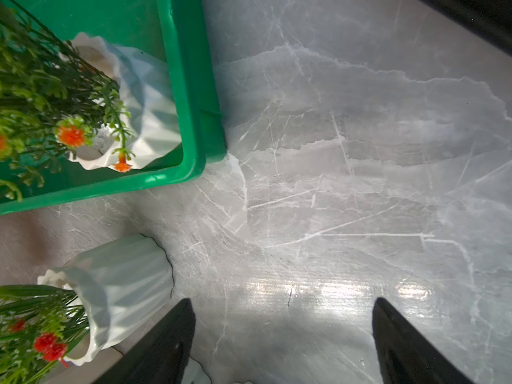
Image vertical correction to aim the gripper at the green storage box at (149,26): up
Euclidean distance to the ribbed white pot at (119,276) from fingertips (cm): 19.0
lateral correction for the green storage box at (149,26): left
jaw tips to the green storage box at (149,26) forward along the tool axis (cm): 20.0
